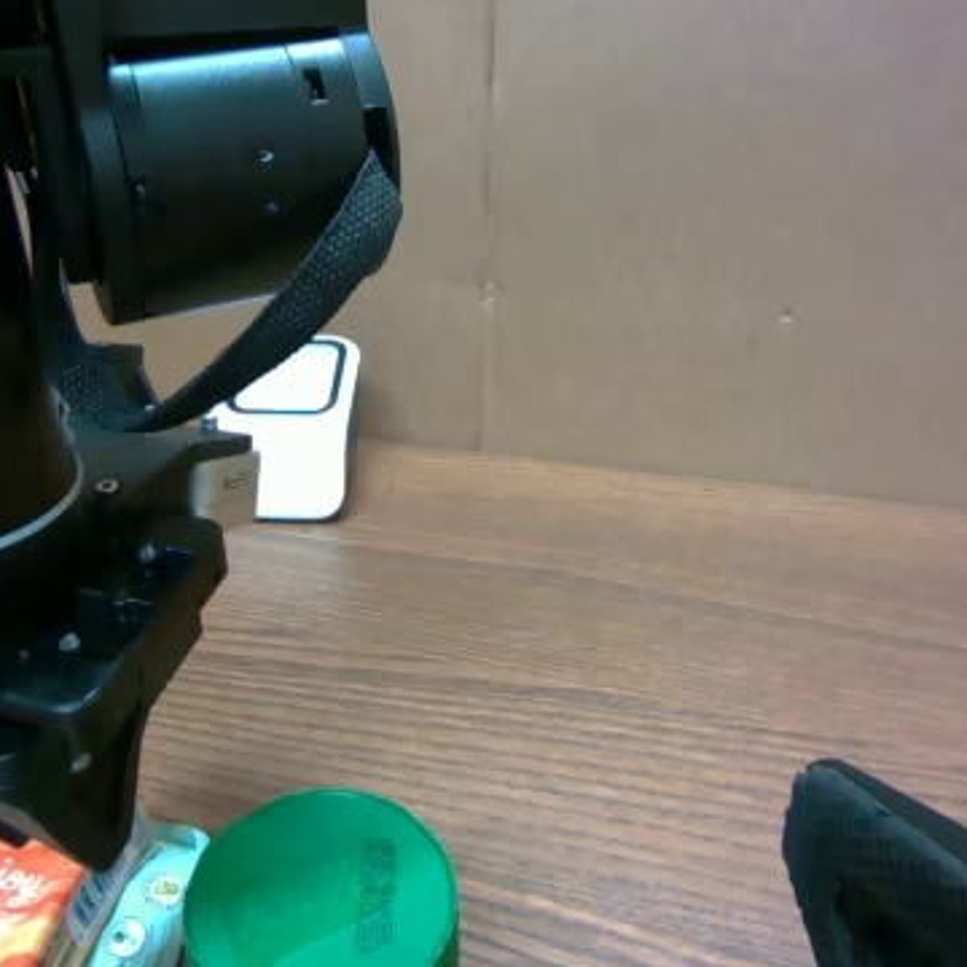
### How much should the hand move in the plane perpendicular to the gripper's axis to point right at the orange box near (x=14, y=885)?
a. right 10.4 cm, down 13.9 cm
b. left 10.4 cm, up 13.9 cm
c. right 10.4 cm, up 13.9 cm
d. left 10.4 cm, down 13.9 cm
d. left 10.4 cm, down 13.9 cm

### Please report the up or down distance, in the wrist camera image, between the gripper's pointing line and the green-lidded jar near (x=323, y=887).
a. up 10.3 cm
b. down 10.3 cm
b. down 10.3 cm

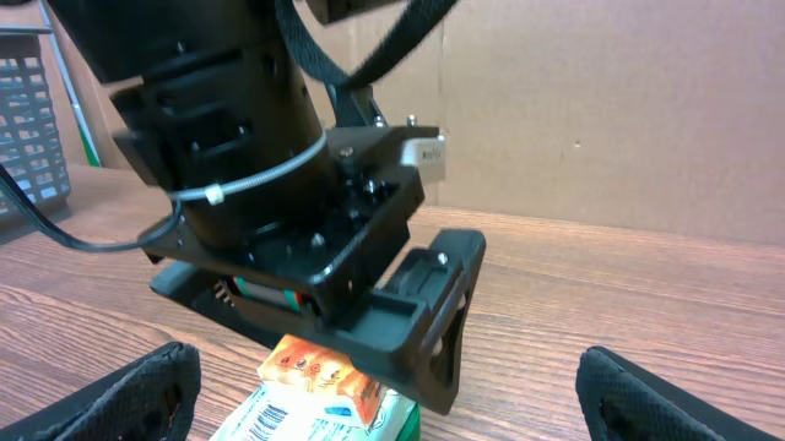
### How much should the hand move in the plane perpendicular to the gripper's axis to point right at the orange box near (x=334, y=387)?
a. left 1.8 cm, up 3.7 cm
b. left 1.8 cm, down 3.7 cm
b. left 1.8 cm, down 3.7 cm

